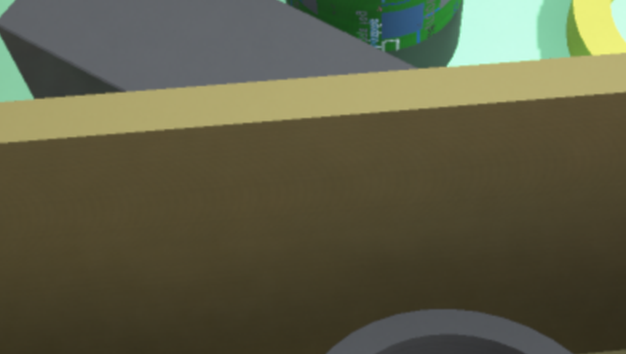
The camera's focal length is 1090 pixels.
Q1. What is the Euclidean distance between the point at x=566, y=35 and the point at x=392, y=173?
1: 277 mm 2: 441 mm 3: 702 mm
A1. 1

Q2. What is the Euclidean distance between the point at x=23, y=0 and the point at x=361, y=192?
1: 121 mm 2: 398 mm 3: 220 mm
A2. 3

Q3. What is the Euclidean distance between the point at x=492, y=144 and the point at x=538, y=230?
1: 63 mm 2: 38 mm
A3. 1

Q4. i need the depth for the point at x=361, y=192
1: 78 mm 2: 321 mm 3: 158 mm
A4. 2

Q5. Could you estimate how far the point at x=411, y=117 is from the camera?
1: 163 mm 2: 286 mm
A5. 2

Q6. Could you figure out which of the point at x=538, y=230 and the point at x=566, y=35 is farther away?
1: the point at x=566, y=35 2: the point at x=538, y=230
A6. 1

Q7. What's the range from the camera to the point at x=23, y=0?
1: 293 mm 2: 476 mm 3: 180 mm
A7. 2

